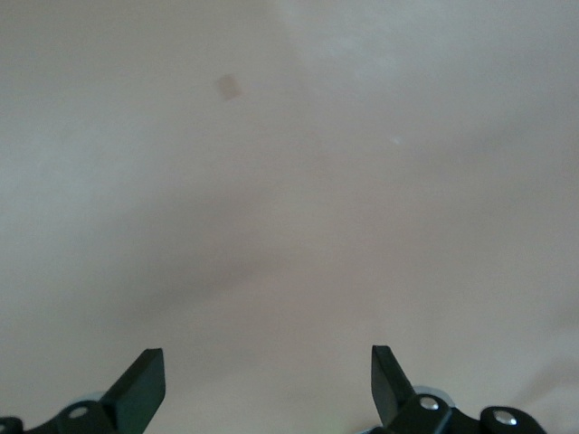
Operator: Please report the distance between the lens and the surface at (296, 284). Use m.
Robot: 0.557 m
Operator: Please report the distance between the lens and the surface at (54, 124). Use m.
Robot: 0.466 m
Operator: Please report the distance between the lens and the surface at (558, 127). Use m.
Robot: 0.506 m
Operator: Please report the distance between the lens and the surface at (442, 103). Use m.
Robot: 0.488 m
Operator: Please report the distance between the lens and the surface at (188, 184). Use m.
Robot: 0.501 m
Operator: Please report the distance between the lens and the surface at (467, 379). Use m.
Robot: 0.633 m
